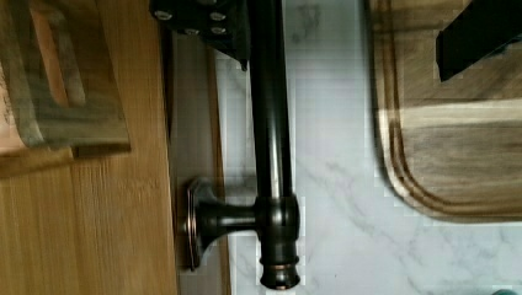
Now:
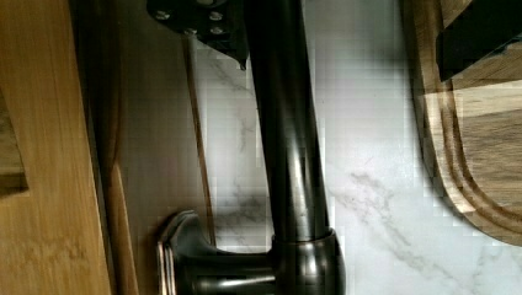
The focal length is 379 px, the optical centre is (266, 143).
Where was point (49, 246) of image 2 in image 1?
[140, 181]
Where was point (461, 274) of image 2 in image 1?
[400, 241]
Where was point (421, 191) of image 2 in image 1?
[374, 178]
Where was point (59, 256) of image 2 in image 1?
[145, 187]
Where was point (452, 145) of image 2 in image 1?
[396, 147]
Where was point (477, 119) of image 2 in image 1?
[415, 131]
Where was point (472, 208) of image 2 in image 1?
[407, 191]
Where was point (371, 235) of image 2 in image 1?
[337, 208]
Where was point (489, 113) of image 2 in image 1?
[424, 126]
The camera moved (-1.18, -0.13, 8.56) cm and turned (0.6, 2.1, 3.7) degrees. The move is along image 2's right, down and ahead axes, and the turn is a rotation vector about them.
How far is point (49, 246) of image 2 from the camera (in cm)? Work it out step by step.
Match in image 1: (140, 181)
Lens distortion: small
Without the rotation = (140, 181) rotated by (-0.6, -2.1, -3.7) degrees = (127, 194)
Disparity in x = 127 - 49 = 78 px
Pixels from centre = 127 - 266 = -139 px
Depth = (focal length * move right - pixels from centre * move ahead) / disparity = (379 * (-1.18) - (-139) * 8.56) / 78 = (-447.22 - (-1189.84)) / 78 = 742.62 / 78 = 9.5 cm
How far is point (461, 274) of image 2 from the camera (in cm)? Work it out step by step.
Match in image 1: (400, 241)
Lens distortion: small
Without the rotation = (400, 241) rotated by (-0.6, -2.1, -3.7) degrees = (391, 236)
Disparity in x = 391 - 461 = -70 px
Pixels from centre = 391 - 266 = 125 px
Depth = (focal length * move right - pixels from centre * move ahead) / disparity = (379 * (-1.18) - 125 * 8.56) / (-70) = (-447.22 - 1070) / (-70) = -1517.22 / (-70) = 21.7 cm
